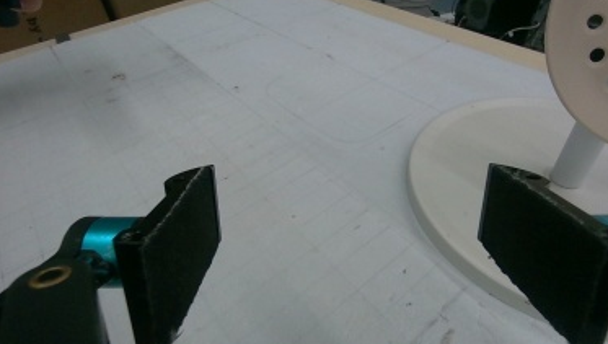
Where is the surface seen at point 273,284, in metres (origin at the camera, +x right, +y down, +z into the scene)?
(-0.018, 0.066, 0.208)

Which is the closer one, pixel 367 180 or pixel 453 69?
pixel 367 180

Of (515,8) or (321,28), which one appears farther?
(515,8)

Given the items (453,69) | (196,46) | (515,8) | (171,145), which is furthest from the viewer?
(515,8)

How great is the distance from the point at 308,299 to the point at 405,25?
436 millimetres

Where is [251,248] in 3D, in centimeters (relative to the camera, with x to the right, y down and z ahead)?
(-3.3, 4.9, 22.8)

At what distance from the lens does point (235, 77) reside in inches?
15.78

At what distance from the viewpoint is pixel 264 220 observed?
0.799 feet

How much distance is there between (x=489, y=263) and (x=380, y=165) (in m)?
0.107

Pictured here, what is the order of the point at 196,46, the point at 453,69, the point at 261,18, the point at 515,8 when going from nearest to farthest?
the point at 453,69 < the point at 196,46 < the point at 261,18 < the point at 515,8

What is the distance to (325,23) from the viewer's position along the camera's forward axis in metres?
0.495

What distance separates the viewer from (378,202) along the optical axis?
24.5cm

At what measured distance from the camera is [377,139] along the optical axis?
0.296 m

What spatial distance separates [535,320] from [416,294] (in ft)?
0.194

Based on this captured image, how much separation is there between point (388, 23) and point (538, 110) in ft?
0.844

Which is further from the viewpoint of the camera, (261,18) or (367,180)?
(261,18)

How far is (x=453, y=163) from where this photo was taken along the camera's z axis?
9.74 inches

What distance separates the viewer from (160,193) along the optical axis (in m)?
0.275

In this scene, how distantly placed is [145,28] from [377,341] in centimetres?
54.2

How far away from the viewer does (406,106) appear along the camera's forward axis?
327 millimetres

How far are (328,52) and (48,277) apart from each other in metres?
0.406

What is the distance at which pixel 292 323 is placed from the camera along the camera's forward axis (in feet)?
0.622

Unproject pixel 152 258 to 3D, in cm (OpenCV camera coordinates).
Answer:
(-2.9, 1.7, 6.8)
